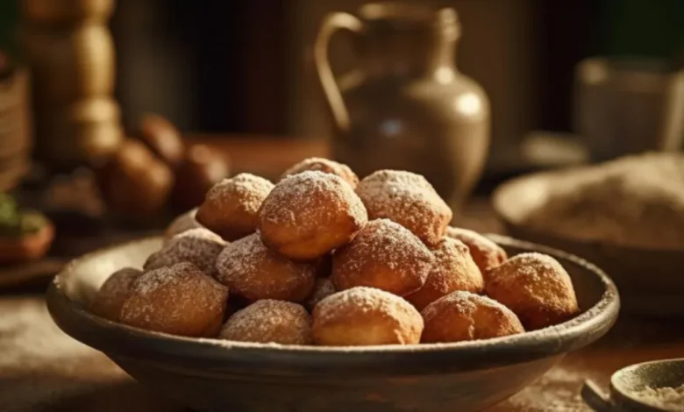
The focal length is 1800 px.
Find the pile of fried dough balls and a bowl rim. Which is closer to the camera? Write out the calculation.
Pile of fried dough balls: pixel (333, 266), depth ≈ 84.8 cm
Bowl rim: pixel (336, 358), depth ≈ 76.5 cm
Depths: 76.5 < 84.8
Closer: bowl rim
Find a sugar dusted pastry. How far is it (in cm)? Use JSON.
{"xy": [310, 216], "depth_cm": 83.2}
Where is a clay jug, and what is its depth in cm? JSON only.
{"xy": [405, 97], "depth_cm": 125.9}
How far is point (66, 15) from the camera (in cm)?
151.6
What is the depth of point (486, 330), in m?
0.812
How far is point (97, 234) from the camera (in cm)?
128.8
